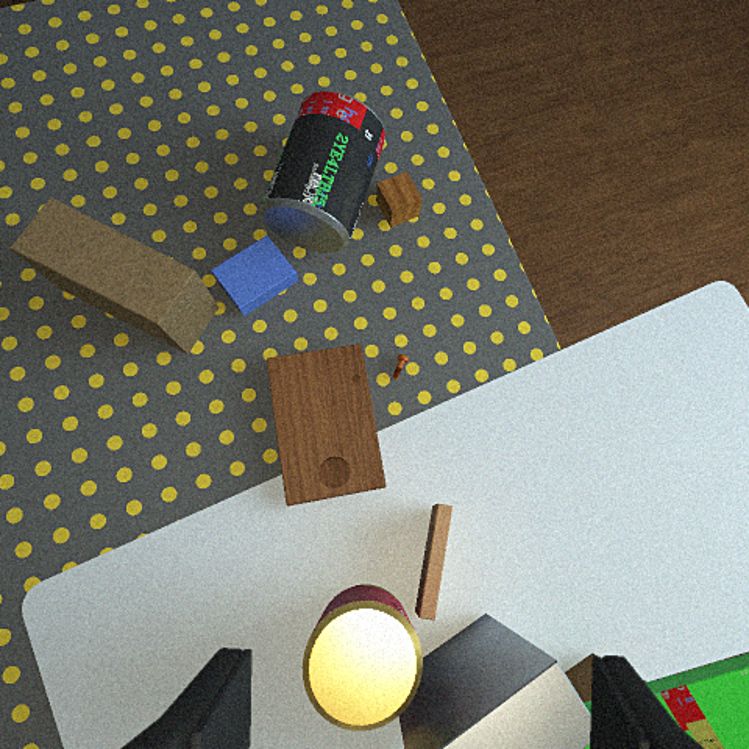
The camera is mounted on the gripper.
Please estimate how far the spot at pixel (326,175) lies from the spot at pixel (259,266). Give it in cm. 9.3
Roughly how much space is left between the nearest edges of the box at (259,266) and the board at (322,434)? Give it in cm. 4.5
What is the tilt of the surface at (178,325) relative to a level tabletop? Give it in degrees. 90
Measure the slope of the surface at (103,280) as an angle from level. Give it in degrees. 0
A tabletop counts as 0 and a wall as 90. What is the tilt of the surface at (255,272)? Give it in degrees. 0
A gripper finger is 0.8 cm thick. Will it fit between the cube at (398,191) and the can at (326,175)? no
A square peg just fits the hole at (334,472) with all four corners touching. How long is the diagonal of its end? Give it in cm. 2.4
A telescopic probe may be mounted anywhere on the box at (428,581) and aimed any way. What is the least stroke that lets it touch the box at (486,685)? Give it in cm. 2.3
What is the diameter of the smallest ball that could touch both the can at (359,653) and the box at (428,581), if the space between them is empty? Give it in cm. 0.7
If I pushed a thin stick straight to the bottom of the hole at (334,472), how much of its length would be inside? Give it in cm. 0.9
